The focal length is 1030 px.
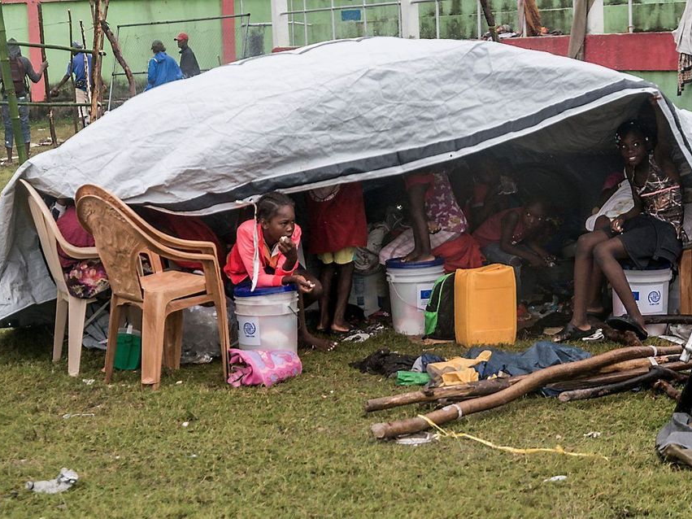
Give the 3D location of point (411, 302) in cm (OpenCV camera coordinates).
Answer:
(42, 28, 665)

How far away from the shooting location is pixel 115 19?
72.6 ft

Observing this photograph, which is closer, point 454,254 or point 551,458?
point 551,458

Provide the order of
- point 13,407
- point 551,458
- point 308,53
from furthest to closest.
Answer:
point 308,53 → point 13,407 → point 551,458

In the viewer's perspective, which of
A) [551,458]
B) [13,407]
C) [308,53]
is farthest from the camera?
[308,53]

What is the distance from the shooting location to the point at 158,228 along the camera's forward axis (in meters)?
6.21

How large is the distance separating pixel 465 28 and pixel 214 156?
11813mm

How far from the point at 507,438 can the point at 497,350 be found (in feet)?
4.64

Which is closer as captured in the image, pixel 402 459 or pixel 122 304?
pixel 402 459

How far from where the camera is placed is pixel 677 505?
367 cm

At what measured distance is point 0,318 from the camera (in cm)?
641

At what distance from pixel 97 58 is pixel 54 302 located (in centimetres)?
638

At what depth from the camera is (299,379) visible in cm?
572

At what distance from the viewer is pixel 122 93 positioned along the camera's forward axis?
2124cm

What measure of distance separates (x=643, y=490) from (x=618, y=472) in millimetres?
186

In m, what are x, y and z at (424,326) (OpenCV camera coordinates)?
(0.51, 0.44, 6.66)

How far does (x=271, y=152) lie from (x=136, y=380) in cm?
150

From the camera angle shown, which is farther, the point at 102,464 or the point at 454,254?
the point at 454,254

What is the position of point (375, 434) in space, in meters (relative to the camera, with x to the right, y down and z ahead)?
(0.13, 0.77, 4.52)

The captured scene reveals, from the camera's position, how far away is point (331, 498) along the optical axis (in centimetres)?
399

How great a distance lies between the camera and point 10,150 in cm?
1737

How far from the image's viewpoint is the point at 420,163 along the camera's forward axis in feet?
19.7

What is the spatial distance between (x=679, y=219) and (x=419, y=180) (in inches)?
65.2
